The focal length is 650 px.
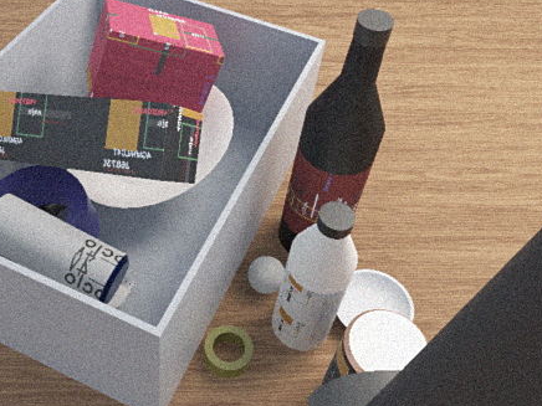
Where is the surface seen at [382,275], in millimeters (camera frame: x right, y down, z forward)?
(118, 77, 725)

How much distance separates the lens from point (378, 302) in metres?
0.72

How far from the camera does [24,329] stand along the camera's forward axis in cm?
58.2

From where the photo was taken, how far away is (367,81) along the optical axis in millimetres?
571

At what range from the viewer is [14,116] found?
61.2 centimetres

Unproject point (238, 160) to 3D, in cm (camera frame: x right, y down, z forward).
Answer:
(-4.3, -5.4, 82.6)

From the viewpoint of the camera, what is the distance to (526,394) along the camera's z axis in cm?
30.2

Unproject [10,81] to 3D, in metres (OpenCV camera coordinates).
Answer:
(-0.283, -0.132, 0.681)

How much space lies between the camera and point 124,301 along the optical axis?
67.7 cm

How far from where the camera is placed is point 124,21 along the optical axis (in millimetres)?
655

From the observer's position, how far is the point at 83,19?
0.78 m

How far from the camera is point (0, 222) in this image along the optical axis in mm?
560
